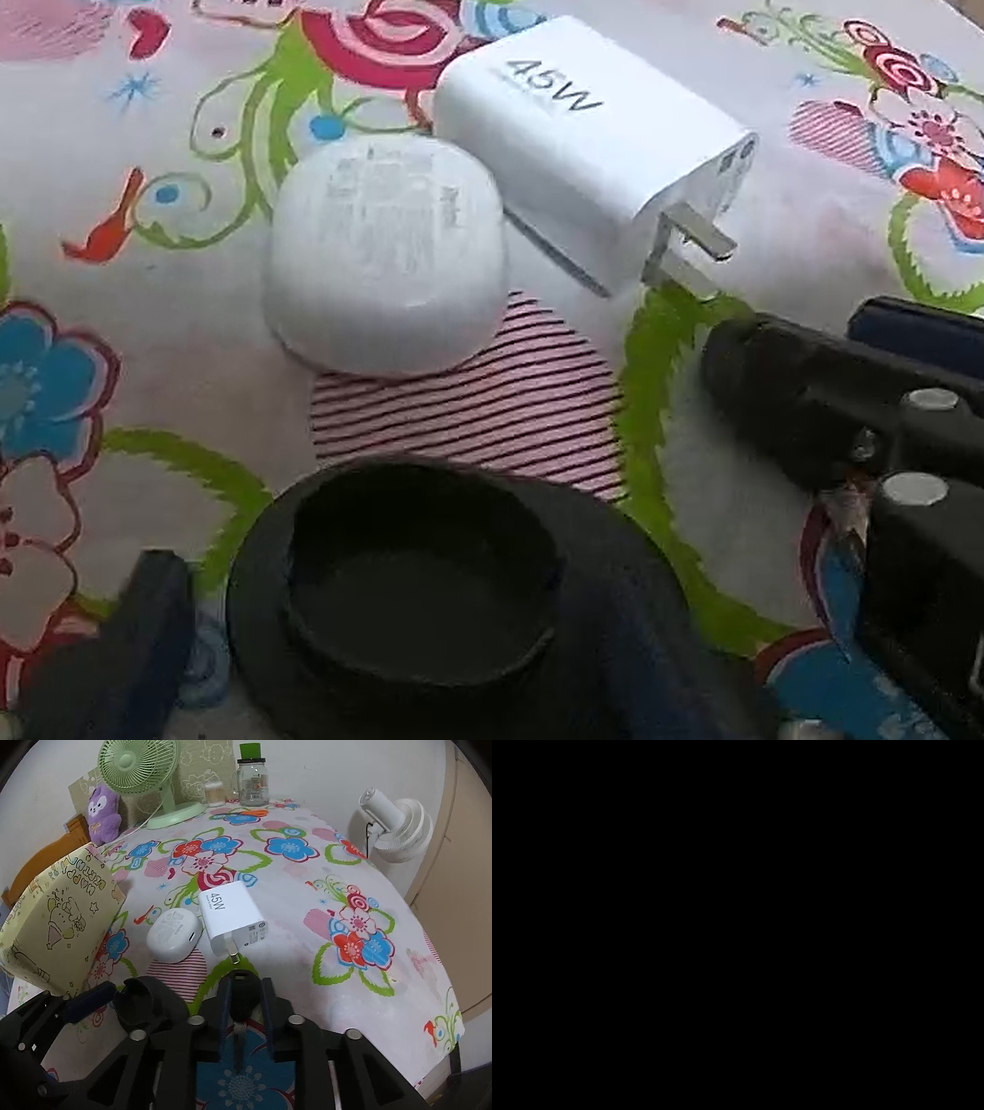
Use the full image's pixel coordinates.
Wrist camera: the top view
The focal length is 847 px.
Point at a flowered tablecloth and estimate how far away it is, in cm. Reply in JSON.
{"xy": [862, 48], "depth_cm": 23.5}
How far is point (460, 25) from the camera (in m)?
0.229
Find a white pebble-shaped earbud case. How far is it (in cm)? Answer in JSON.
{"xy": [382, 269], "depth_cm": 14.6}
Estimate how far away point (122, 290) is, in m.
0.168
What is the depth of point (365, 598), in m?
0.118
